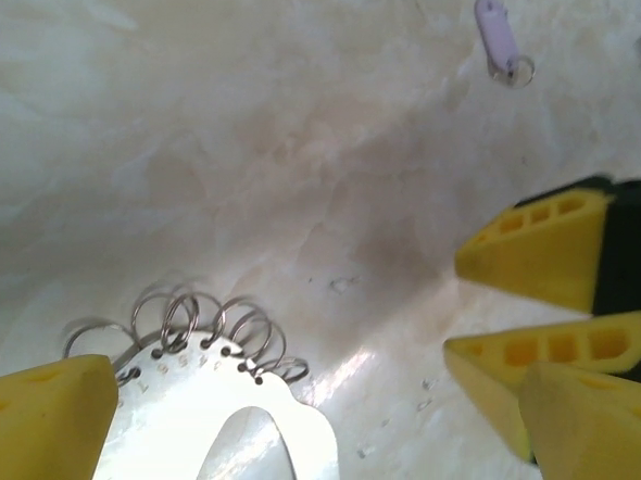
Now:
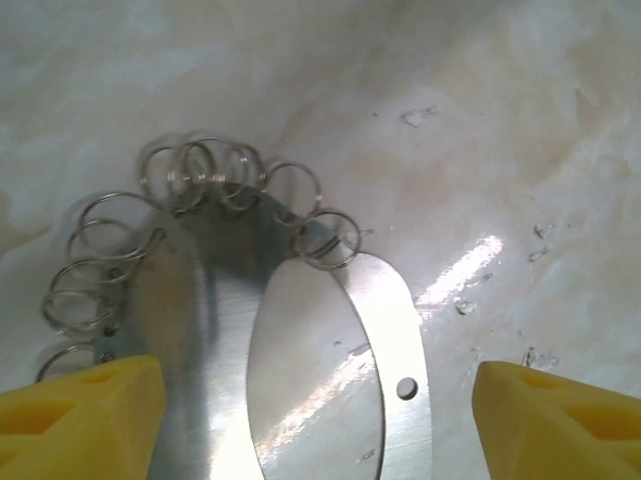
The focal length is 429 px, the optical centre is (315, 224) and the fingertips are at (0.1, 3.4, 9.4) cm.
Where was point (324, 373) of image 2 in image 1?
out of view
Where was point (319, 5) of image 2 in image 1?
[278, 186]
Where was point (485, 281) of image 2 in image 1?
[382, 427]
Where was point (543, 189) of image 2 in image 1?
[431, 349]
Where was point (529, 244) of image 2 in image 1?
[418, 395]
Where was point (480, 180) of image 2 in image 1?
[386, 339]
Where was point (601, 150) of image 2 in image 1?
[474, 319]
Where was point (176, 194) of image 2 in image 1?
[154, 335]
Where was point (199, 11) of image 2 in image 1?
[178, 179]
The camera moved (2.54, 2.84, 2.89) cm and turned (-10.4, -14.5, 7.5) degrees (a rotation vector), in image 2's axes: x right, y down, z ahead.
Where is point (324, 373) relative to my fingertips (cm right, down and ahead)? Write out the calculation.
Match in image 1: out of view, so can't triangulate
Depth ≈ 16.0 cm
Right of the camera = (x - centre x) * depth / focal length = (324 - 315) * 16.0 / 429 = 0.3 cm
Down from the camera = (y - centre y) * depth / focal length = (373 - 224) * 16.0 / 429 = 5.6 cm
From the fingertips = (right, down, depth) - fingertips = (0.3, 5.6, 16.0) - (0.1, 3.4, 9.4) = (0.2, 2.2, 6.6) cm
Is that point where the fingertips would close? no
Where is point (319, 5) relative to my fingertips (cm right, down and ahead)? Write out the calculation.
Match in image 1: (278, 186)
Lens distortion: small
Without the rotation = (278, 186) rotated by (10.4, 14.5, -7.5) degrees = (378, 103)
Disparity in y = 103 - 5 = 98 px
Pixels from centre = 103 - 224 = -121 px
Depth = (focal length * move down - pixels from centre * move ahead) / disparity = (429 * 2.84 - (-121) * 2.89) / 98 = (1218.36 - (-349.69)) / 98 = 1568.05 / 98 = 16.0 cm
Right of the camera = (x - centre x) * depth / focal length = (319 - 315) * 16.0 / 429 = 0.1 cm
Down from the camera = (y - centre y) * depth / focal length = (5 - 224) * 16.0 / 429 = -8.2 cm
From the fingertips = (right, down, depth) - fingertips = (0.1, -8.2, 16.0) - (0.1, 3.4, 9.4) = (0.0, -11.6, 6.6) cm
Is that point where the fingertips would close? no
